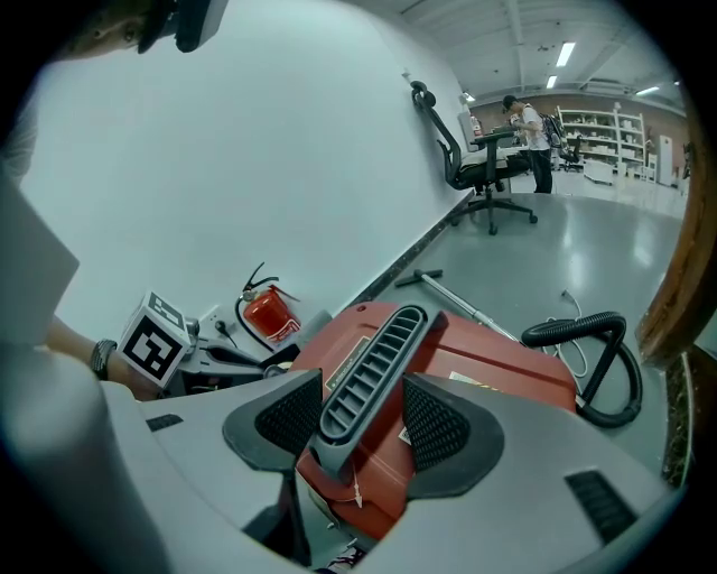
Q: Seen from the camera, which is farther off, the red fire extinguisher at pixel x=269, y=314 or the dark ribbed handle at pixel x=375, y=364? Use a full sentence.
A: Out of the red fire extinguisher at pixel x=269, y=314 and the dark ribbed handle at pixel x=375, y=364, the one further from the camera is the red fire extinguisher.
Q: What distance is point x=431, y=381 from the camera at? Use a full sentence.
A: From the look of it, point x=431, y=381 is 8.5 cm from the camera.
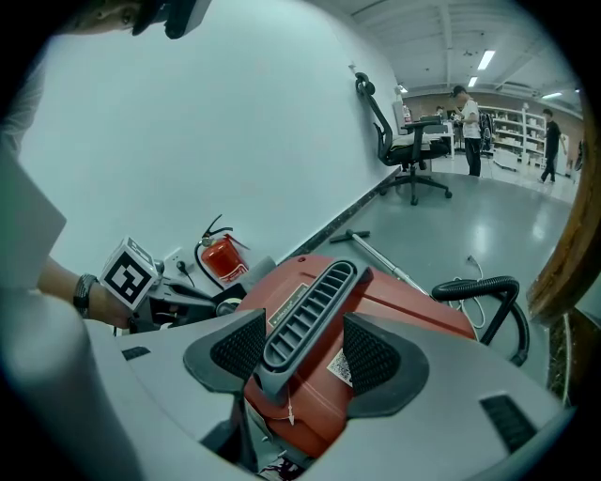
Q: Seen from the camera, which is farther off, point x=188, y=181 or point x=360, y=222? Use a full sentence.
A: Out of point x=188, y=181 and point x=360, y=222, the one further from the camera is point x=360, y=222.
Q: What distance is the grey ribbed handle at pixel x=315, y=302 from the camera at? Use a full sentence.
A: From the look of it, the grey ribbed handle at pixel x=315, y=302 is 10.1 cm from the camera.
